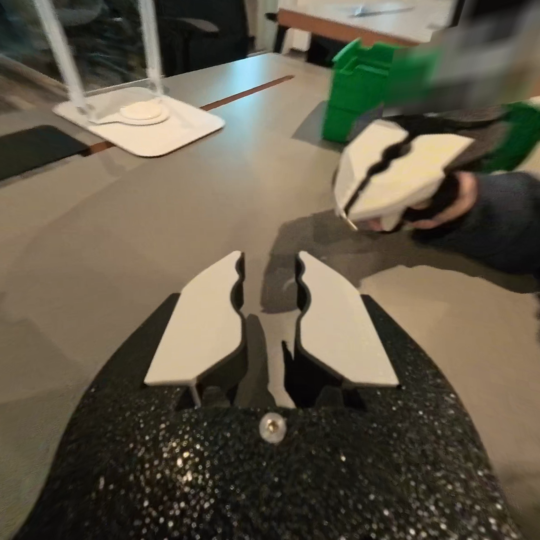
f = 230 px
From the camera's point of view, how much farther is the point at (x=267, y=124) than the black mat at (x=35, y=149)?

The point at (x=267, y=124) is farther by 11.1 centimetres.

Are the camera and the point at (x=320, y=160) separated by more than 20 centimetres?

yes

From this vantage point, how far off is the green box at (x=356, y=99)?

33.2 centimetres.

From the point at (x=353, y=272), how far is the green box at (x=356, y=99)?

About 27.7 centimetres apart.

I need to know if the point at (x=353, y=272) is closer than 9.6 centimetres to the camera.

no

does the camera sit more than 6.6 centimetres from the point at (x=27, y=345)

yes

